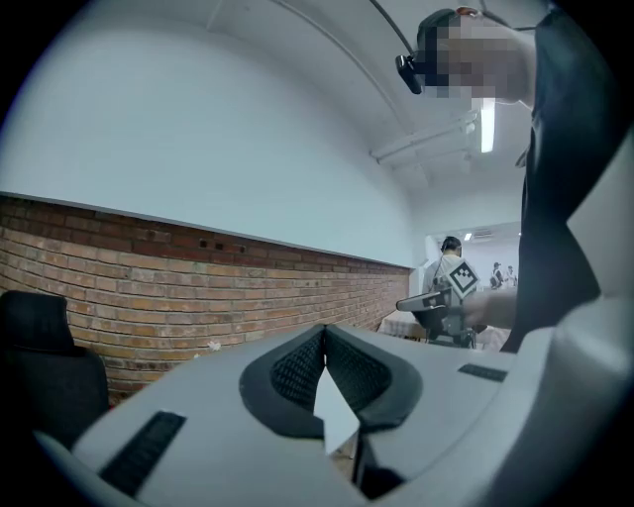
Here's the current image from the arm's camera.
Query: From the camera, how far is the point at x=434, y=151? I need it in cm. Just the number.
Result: 202.2
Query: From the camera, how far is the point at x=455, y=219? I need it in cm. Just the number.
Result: 248.2
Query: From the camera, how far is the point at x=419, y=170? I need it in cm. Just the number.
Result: 238.7
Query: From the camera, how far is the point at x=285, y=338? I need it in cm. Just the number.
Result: 8.6
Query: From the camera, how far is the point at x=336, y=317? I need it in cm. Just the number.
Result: 117.0
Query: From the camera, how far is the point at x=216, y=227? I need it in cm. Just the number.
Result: 53.7
